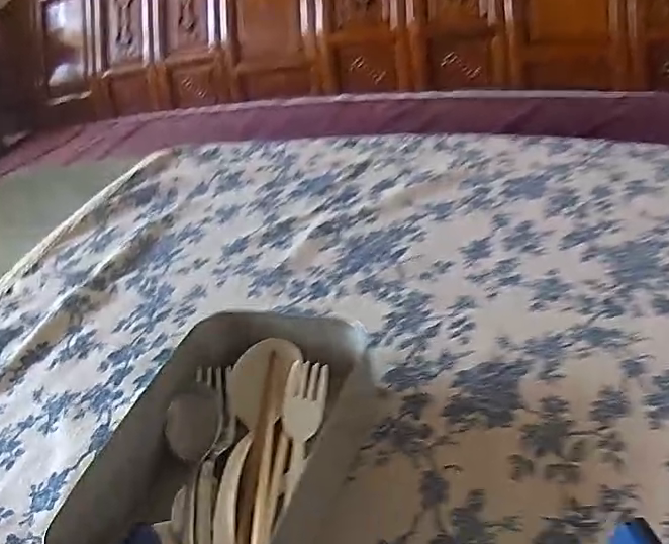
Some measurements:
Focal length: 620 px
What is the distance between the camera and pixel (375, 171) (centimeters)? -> 71.3
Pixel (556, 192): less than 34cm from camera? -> No.
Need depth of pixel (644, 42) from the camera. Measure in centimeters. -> 116.4
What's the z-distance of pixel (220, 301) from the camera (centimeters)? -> 53.0
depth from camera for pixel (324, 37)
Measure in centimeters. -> 144.0
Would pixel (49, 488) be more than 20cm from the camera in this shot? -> Yes.
